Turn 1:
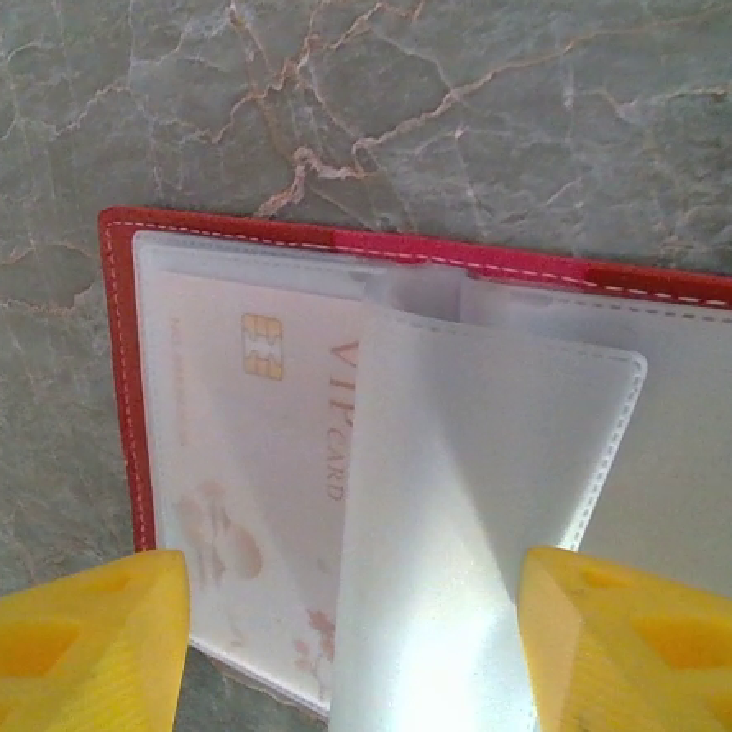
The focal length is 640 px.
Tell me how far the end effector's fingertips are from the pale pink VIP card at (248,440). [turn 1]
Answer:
43mm
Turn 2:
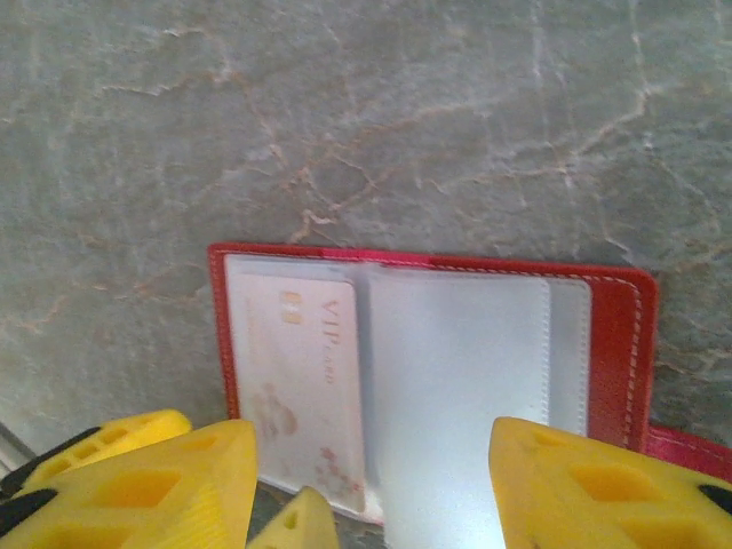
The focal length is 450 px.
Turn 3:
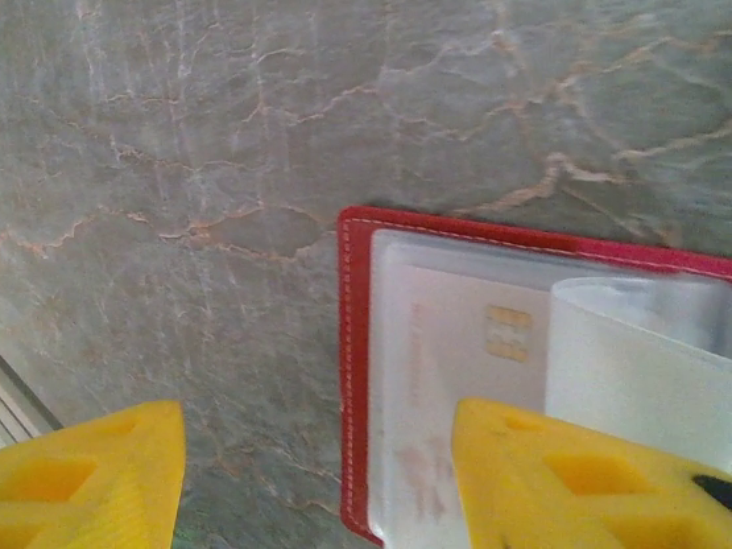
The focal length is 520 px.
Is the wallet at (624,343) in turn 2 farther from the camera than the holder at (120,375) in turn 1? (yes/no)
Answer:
no
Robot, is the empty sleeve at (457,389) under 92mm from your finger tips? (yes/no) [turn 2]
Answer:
yes
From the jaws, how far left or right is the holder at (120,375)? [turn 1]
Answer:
left by 55mm
